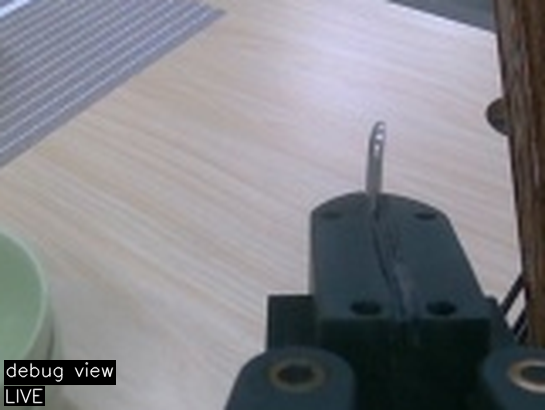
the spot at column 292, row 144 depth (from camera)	0.455 m
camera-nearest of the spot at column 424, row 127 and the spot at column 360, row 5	The spot at column 424, row 127
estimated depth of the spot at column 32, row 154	0.463 m
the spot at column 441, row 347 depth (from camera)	0.081 m
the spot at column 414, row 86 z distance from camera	0.492 m
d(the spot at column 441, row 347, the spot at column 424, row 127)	0.393 m
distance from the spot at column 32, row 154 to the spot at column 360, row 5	0.276 m
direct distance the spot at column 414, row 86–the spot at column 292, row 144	0.100 m
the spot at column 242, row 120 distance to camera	0.475 m
